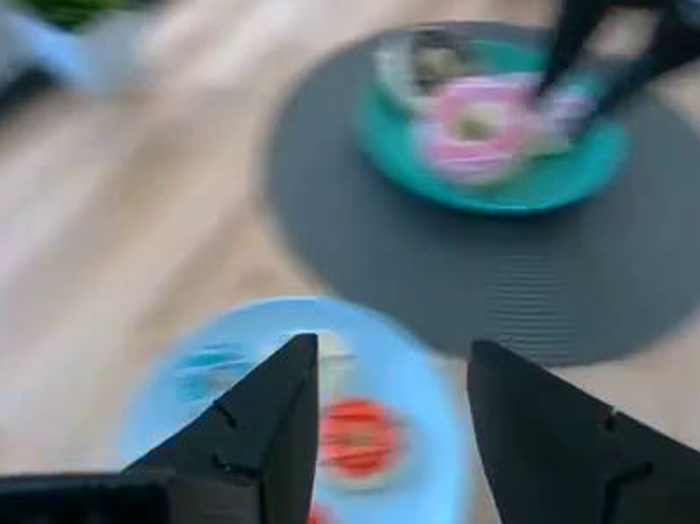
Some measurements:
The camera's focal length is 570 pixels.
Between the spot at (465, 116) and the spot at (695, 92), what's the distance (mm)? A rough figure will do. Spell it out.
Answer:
Two hundred eighty millimetres
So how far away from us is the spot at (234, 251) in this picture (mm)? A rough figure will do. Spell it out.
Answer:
Four hundred forty-six millimetres
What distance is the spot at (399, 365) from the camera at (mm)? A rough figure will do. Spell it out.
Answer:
Three hundred eighty-one millimetres
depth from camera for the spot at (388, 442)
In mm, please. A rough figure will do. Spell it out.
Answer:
Three hundred fifty-three millimetres
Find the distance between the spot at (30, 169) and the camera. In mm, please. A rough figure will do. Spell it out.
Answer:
Five hundred three millimetres
